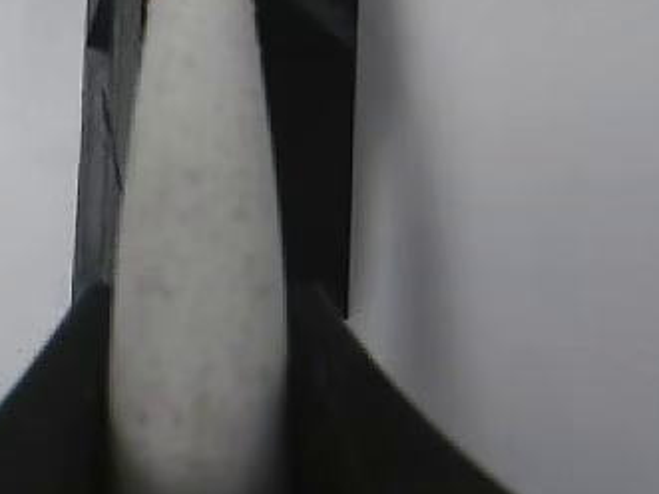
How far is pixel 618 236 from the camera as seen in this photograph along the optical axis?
11.25 inches

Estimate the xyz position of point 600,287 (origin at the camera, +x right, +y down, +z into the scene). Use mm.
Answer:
(74, 11, 286)

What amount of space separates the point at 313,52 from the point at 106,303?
0.174 m

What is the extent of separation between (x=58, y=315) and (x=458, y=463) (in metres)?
0.214

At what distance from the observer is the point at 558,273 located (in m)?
0.285

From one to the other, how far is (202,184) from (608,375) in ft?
0.690

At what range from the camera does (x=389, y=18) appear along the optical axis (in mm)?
280

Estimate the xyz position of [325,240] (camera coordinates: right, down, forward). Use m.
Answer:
(-0.001, -0.002, 0.277)

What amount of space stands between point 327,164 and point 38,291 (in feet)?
0.299

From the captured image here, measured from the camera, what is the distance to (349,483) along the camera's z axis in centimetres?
8.0

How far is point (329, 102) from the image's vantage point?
276 millimetres

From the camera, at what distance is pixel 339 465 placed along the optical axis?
8.3cm

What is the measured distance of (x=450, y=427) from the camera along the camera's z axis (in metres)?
0.286

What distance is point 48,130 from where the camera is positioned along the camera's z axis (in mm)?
277

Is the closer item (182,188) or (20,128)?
(182,188)

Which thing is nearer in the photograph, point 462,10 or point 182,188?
point 182,188

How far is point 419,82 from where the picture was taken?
28.1 centimetres

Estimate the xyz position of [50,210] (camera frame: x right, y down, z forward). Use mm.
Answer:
(-81, -10, 278)

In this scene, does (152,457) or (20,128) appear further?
(20,128)

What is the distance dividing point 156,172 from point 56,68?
18.9 centimetres

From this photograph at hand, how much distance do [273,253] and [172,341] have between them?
0.050ft
